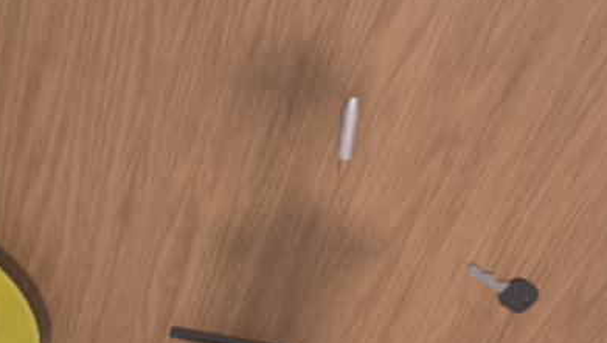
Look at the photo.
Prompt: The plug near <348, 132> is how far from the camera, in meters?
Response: ~0.343 m

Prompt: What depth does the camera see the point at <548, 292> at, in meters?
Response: ~0.381 m

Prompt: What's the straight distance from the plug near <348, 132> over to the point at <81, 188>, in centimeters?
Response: ~15.6 cm

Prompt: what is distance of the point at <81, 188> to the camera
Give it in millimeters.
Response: ~385 mm

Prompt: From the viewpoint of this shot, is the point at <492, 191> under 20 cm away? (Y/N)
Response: N

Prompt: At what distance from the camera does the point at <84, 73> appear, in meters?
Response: ~0.357 m

